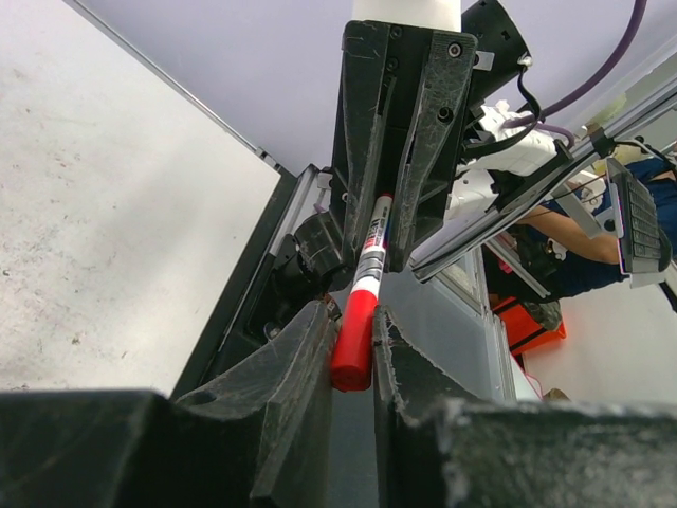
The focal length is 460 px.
* **point x=76, y=30 camera distance:** 25.2 in
* **point x=417, y=175 distance from lens:** 8.1 in
* **point x=425, y=36 distance from viewpoint:** 9.0 in
* **point x=388, y=90 depth estimate:** 9.2 in
* **point x=244, y=195 depth from viewpoint:** 26.9 in
* **point x=664, y=373 observed depth:** 80.5 in
